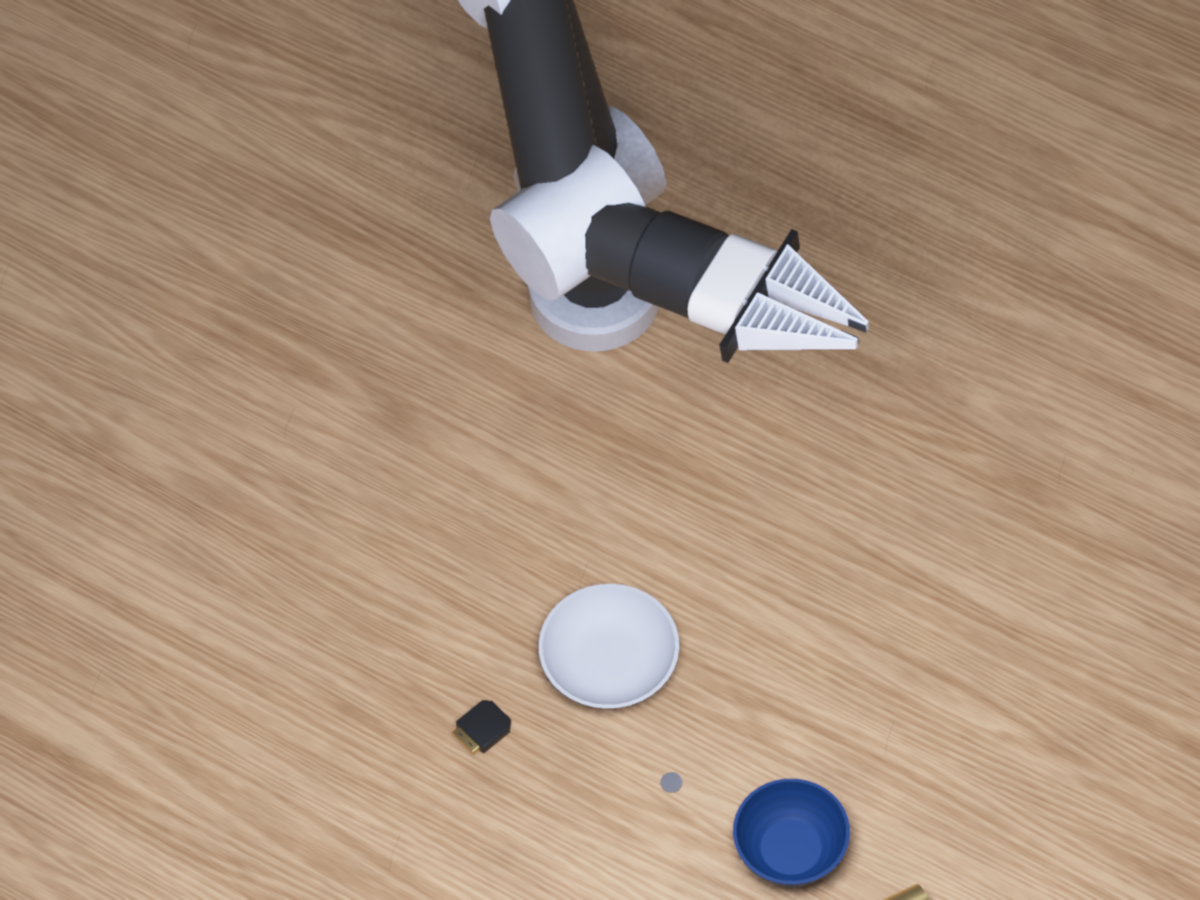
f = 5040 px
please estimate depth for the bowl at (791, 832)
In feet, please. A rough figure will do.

Approximately 13 ft

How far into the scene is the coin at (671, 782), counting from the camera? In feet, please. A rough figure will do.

Approximately 13 ft

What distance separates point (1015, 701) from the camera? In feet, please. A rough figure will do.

Approximately 13 ft

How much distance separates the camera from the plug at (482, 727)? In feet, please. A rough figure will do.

Approximately 13 ft

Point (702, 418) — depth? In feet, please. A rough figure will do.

Approximately 14 ft

